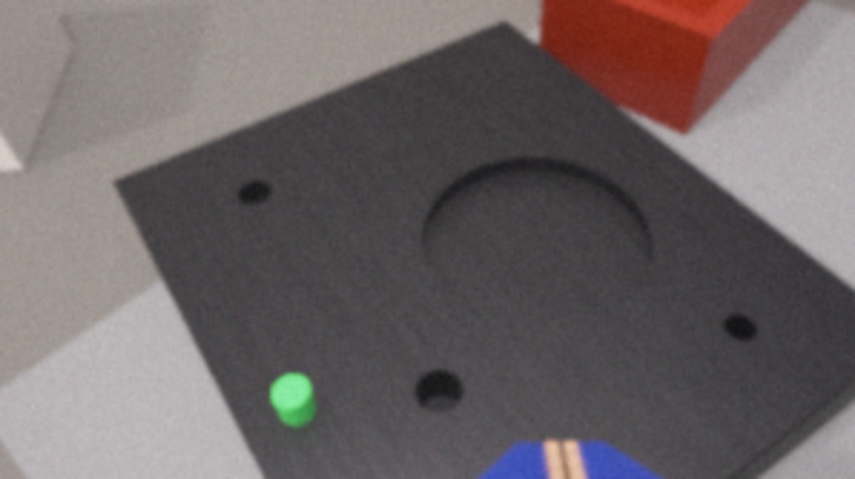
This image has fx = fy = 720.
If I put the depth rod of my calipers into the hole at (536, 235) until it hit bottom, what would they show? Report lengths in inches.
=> approximately 0.2 in
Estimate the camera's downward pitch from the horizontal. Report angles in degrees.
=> approximately 49 deg
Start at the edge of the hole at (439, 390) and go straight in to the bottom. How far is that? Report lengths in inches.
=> approximately 0.4 in
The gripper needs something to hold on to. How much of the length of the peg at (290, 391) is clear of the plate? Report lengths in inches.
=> approximately 0.3 in
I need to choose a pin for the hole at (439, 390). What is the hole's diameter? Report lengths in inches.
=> approximately 0.4 in
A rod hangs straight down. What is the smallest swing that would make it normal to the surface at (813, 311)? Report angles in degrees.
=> approximately 0 deg
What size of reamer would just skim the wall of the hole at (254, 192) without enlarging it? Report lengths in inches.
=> approximately 0.3 in
